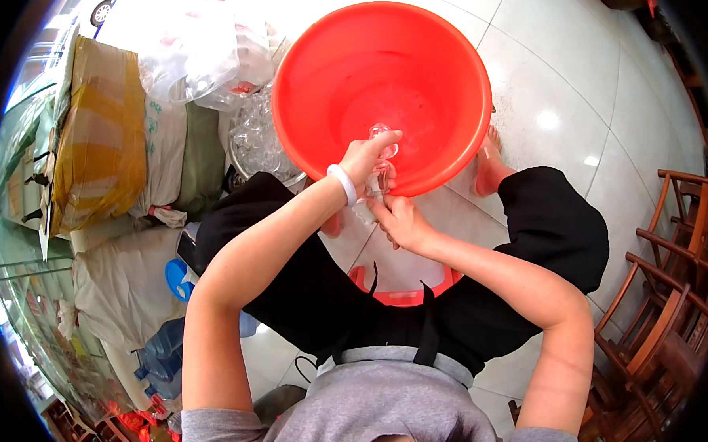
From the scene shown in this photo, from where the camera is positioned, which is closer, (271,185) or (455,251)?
(455,251)

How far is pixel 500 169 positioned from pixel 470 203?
0.17 metres

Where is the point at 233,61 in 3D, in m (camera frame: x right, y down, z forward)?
(-0.307, -0.406, 0.460)

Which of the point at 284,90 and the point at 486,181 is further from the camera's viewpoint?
the point at 486,181

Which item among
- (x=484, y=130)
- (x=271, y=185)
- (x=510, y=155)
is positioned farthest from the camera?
(x=510, y=155)

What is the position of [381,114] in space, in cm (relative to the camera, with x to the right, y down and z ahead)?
(7.5, -29.1, 61.7)

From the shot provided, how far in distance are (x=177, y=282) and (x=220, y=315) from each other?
38.0 centimetres

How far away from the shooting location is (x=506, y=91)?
54.2 cm

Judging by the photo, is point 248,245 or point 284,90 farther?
point 284,90

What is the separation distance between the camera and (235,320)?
242mm

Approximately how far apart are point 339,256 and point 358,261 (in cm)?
6.0

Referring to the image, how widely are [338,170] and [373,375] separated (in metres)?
0.26

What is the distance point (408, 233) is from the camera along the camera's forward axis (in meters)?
0.30

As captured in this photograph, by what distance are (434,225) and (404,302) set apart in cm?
27.8

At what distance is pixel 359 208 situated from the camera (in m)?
0.35

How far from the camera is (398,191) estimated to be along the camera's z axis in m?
0.36

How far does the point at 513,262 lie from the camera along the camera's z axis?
23.9 centimetres

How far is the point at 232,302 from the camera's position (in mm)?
234

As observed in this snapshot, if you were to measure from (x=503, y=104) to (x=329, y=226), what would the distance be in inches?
24.60

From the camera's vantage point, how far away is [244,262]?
246mm

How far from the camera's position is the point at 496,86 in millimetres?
545

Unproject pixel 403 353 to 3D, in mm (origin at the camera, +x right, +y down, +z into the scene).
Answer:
(71, 193, 311)

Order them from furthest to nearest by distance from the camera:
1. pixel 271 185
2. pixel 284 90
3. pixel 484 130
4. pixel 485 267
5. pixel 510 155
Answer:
pixel 510 155, pixel 271 185, pixel 284 90, pixel 484 130, pixel 485 267
